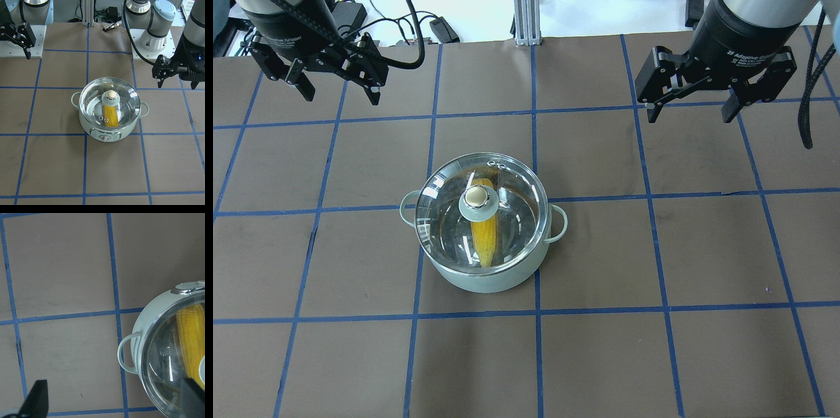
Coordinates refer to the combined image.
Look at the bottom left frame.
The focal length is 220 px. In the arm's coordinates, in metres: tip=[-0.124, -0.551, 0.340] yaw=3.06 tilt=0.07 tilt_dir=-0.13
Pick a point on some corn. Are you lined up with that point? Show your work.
Corn: pixel (192, 330)
Where the gripper would land: (112, 315)
Error right in the picture: about 0.144 m
Error up in the picture: about -0.012 m
Picture right, in the arm's axes = (cos(yaw), sin(yaw)) = (cos(3.06), sin(3.06)) = (-0.997, 0.082)
Picture up, in the arm's axes = (-sin(yaw), cos(yaw)) = (-0.082, -0.997)
Move = error right * picture right + error up * picture up = 0.144 * (-0.997, 0.082) + (-0.012) * (-0.082, -0.997) = (-0.143, 0.024) m
Goal = tip + move = (-0.124, -0.551) + (-0.143, 0.024) = (-0.267, -0.527) m
Distance to move = sqrt((-0.143)^2 + 0.024^2) = 0.145 m
Lined up (within 0.02 m)? 0.145 >= 0.02, so no
